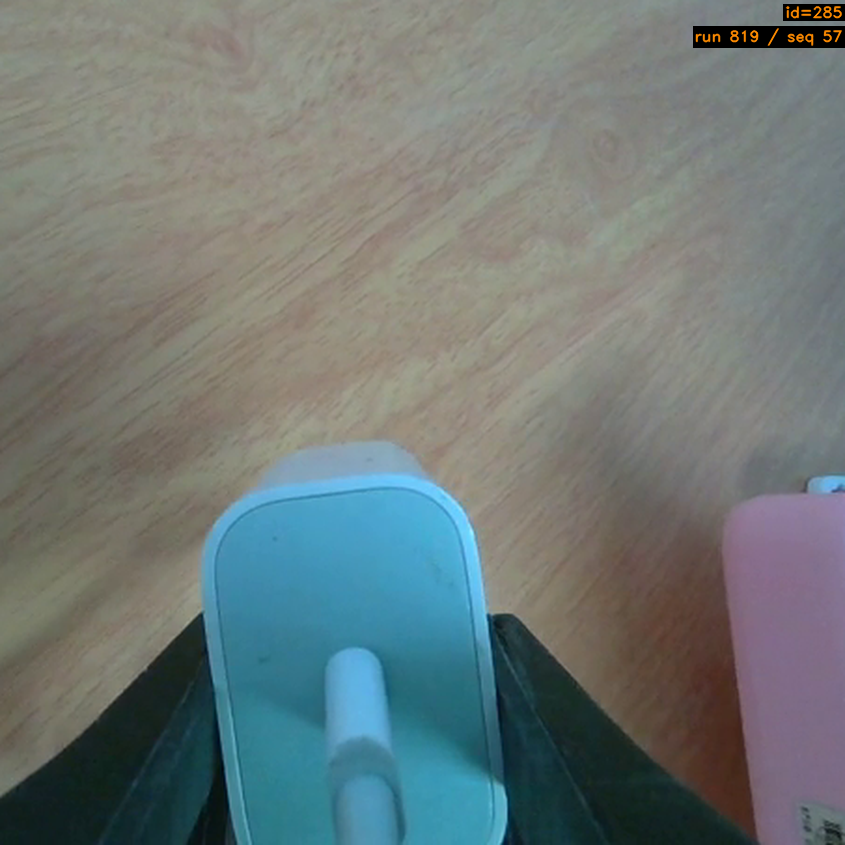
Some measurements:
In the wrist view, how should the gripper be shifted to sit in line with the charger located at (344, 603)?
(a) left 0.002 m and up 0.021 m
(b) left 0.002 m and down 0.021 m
(a)
